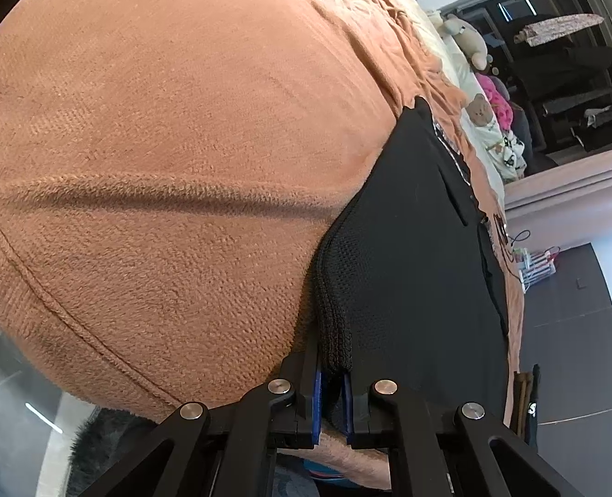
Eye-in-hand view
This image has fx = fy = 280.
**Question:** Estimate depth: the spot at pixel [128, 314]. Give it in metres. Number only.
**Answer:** 0.070

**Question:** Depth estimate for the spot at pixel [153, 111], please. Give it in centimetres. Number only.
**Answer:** 8.9

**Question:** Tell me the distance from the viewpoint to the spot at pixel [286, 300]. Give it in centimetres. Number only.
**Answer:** 11.3

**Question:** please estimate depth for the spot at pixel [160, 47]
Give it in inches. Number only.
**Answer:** 3.8

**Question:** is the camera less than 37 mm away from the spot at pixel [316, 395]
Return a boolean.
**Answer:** false

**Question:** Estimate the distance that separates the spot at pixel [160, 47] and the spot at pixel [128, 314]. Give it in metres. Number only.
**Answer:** 0.118

